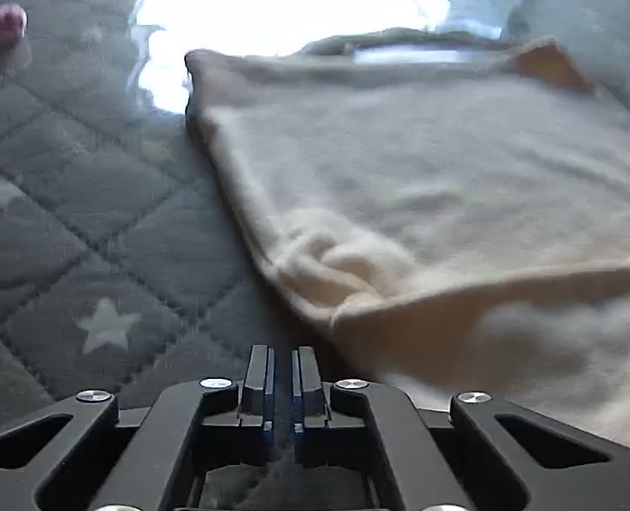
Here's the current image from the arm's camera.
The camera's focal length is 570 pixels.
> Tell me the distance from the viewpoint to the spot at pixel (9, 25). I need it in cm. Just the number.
35
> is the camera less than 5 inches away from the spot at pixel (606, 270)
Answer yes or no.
No
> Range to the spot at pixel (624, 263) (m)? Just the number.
0.23
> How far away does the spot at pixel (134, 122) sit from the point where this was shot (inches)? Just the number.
11
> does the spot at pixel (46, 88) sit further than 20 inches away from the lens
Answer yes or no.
No
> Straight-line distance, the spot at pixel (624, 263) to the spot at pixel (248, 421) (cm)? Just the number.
19
